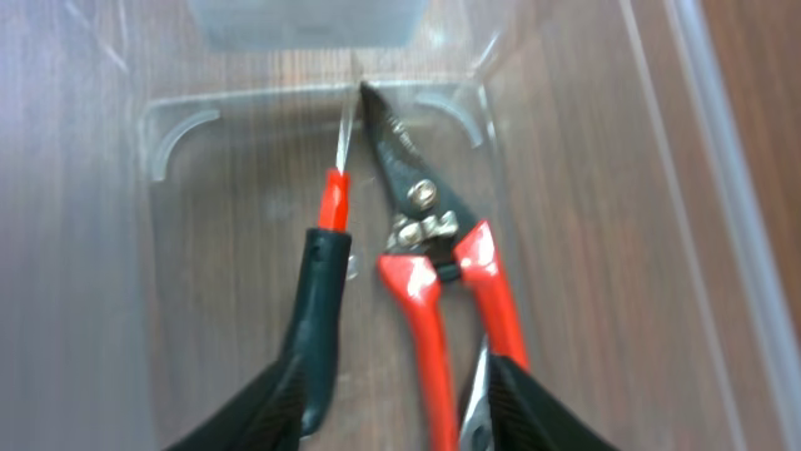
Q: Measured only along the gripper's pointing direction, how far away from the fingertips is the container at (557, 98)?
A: approximately 15.1 cm
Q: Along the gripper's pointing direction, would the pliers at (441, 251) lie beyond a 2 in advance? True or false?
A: true
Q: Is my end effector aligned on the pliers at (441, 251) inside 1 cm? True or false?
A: false
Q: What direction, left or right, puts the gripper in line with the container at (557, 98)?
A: right
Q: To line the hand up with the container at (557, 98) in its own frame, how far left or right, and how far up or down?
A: right: 8.4 cm / up: 4.3 cm
